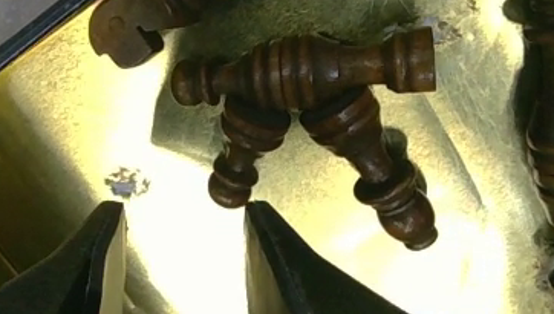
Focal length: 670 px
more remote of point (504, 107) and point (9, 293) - point (504, 107)
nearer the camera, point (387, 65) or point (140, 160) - point (387, 65)
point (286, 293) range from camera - 93 millimetres
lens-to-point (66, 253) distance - 107 millimetres
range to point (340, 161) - 167 millimetres
